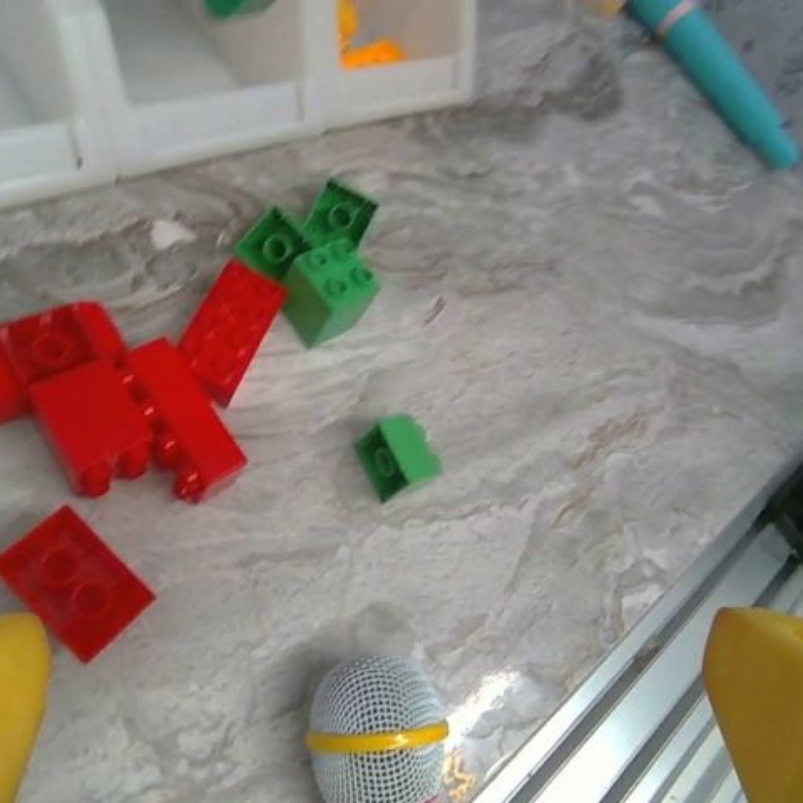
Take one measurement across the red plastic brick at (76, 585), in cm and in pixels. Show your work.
Real span ~ 4.8 cm
Endpoints: (27, 534), (121, 631)
Apparent span = sqrt((121 - 27)**2 + (631 - 534)**2) = 135 px
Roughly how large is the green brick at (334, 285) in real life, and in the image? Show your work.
Real span ~ 4.8 cm
Endpoints: (287, 318), (365, 265)
Apparent span = sqrt((365 - 287)**2 + (318 - 265)**2) = 94 px
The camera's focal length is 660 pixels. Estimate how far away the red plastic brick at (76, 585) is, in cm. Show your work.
Depth = focal length * real span / apparent span = 660 * 4.8 / 135 = 23.5 cm
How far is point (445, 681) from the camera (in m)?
0.286
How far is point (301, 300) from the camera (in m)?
0.314
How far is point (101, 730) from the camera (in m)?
0.231
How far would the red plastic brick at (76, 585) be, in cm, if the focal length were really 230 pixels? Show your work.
Depth = focal length * real span / apparent span = 230 * 4.8 / 135 = 8.2 cm
